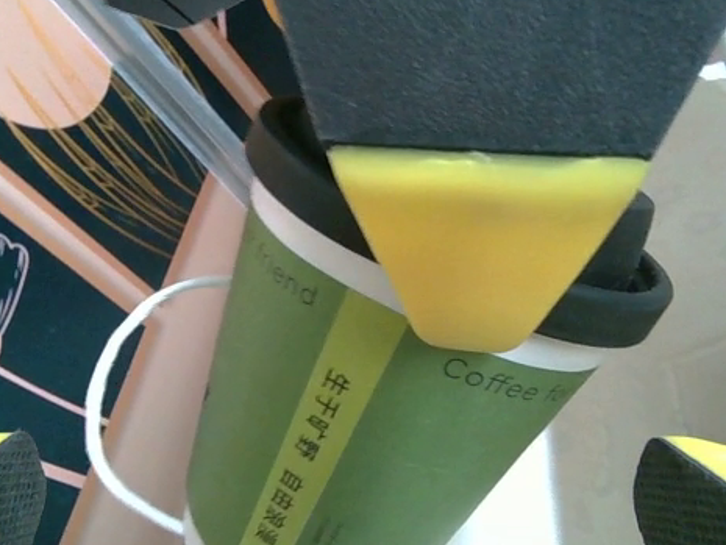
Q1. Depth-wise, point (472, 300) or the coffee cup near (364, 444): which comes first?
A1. Point (472, 300), it seems.

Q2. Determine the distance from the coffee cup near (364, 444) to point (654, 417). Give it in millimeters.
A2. approx 369 mm

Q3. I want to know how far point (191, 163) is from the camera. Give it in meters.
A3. 0.762 m, roughly.

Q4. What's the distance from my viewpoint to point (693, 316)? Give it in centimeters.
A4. Roughly 43.8 cm.

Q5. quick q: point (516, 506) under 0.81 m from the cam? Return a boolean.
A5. True

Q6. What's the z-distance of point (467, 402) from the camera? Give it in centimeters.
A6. Somewhere near 10.8 cm.

